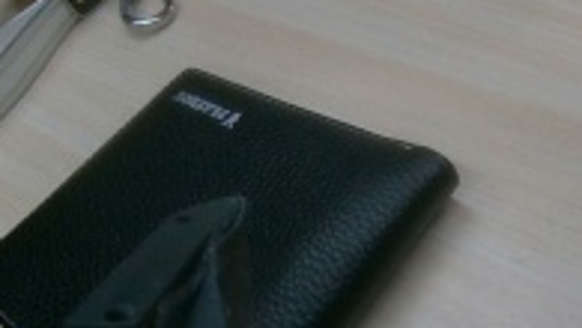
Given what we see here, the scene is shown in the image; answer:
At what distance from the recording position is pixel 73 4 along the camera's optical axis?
293 mm

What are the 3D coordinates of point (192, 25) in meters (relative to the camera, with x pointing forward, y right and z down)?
(0.269, -0.037, -0.054)

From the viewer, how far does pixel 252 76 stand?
0.237m

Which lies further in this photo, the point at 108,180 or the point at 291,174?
the point at 108,180

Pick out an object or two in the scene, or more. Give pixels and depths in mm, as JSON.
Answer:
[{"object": "black wallet", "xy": [302, 201], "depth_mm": 174}, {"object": "small pale brand stamp", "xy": [210, 108], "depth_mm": 211}]

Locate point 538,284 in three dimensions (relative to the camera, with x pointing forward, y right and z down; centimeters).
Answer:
(15.1, 6.1, 3.0)

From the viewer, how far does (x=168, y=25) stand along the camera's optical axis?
275 mm

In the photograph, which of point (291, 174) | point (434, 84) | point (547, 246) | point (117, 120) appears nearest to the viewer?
point (547, 246)

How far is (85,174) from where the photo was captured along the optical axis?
0.213 metres

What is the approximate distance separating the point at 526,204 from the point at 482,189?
0.044 ft

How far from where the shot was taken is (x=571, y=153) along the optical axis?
16.9cm

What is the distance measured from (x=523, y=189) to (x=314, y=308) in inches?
2.55

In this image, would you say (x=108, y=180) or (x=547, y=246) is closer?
(x=547, y=246)

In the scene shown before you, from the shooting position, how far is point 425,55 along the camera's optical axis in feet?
0.694

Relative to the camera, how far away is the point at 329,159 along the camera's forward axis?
0.587 ft

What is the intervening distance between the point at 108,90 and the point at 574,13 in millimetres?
172

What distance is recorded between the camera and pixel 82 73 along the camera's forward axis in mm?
276

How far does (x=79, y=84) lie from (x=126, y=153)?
0.072 m
